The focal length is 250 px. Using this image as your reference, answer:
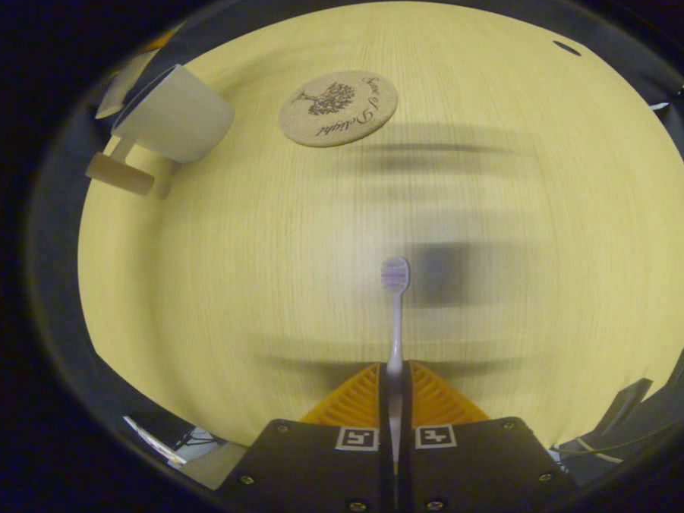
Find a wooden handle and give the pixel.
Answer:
(120, 174)

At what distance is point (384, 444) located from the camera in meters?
0.059

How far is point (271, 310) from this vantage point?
0.494 ft

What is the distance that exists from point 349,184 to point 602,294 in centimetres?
19.9

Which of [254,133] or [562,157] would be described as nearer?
[562,157]

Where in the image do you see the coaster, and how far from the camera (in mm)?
[338,107], 148 mm

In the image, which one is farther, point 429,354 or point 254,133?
point 254,133

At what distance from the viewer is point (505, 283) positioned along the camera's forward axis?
11.7 cm

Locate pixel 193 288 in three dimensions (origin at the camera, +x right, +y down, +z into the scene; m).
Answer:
(-0.122, 0.028, 0.169)

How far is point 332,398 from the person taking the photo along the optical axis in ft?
0.315

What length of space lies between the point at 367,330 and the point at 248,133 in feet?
0.628

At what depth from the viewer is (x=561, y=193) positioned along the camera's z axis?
10.8 cm

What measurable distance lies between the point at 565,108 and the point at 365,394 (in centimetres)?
28.6

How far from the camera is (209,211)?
16.9cm

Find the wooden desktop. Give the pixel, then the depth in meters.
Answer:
[553,231], 0.110 meters

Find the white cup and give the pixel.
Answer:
(174,115)

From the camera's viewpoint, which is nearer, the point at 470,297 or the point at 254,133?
the point at 470,297

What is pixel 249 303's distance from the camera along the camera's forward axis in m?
0.155

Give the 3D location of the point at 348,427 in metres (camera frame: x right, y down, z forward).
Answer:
(-0.002, 0.069, 0.068)

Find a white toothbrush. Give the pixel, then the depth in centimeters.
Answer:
(395, 316), 13.0 centimeters

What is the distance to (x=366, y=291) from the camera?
0.137m
